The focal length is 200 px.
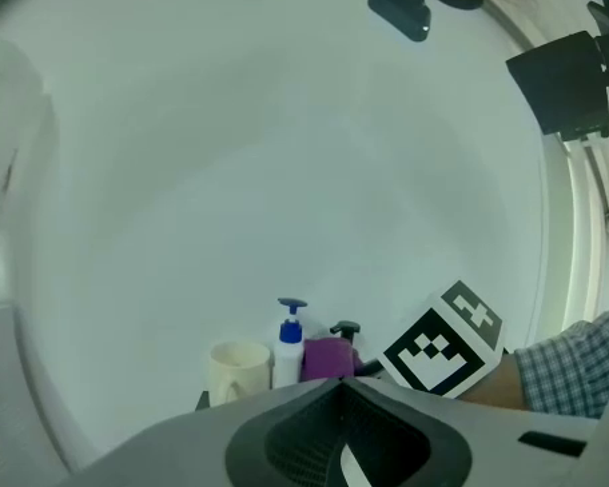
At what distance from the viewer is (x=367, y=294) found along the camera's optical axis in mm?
323

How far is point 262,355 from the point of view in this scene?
259 mm

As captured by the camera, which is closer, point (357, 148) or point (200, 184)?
point (200, 184)

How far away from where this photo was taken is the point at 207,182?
0.29 meters

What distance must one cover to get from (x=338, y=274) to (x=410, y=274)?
0.14 metres

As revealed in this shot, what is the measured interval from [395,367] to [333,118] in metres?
0.38

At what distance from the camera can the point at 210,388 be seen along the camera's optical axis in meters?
0.24

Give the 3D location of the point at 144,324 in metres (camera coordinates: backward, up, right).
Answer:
(-0.260, -0.115, -0.252)

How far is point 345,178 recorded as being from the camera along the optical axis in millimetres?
331

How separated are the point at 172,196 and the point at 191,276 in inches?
4.83

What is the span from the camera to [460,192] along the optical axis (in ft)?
1.24

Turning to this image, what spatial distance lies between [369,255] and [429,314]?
0.730 ft

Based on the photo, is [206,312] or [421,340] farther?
[206,312]

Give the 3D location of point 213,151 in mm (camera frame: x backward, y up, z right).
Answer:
(-299, 144, -142)

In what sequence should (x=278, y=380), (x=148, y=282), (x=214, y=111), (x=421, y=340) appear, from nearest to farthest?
(x=421, y=340) < (x=278, y=380) < (x=148, y=282) < (x=214, y=111)

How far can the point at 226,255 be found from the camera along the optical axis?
0.957 feet

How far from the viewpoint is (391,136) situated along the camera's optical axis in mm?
355

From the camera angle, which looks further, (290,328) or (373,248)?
(373,248)

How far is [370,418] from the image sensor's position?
62 millimetres

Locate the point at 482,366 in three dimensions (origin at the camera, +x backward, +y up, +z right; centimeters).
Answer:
(-7.7, -7.0, 10.5)

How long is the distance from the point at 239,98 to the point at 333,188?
0.22m

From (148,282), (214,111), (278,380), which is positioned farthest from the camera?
(214,111)

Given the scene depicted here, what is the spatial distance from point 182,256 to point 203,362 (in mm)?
166
